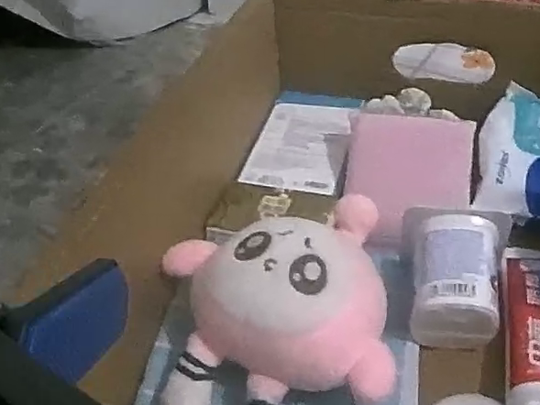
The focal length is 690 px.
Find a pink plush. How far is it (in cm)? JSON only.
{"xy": [289, 302], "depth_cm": 30.6}
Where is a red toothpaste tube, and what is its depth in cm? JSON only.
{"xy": [528, 273], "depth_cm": 40.2}
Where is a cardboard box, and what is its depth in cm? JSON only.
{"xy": [294, 38], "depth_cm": 54.9}
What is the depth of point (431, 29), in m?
0.536
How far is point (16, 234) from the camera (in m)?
1.007
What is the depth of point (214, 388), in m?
0.316
